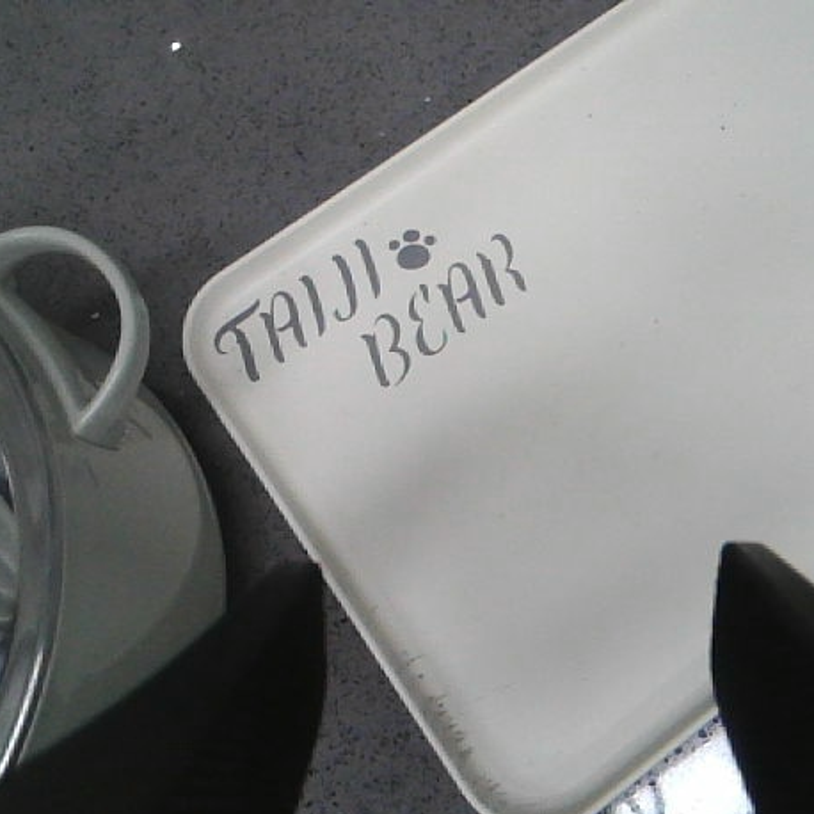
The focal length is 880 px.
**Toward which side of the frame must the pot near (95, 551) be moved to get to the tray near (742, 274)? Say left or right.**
right

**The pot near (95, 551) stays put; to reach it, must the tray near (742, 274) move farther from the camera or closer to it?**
closer

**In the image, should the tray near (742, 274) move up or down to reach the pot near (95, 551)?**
down

